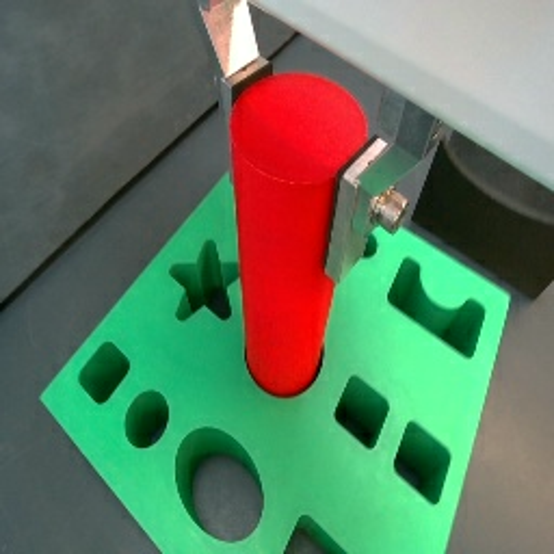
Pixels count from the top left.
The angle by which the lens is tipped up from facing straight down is 36 deg.
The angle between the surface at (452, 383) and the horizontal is 1 deg.
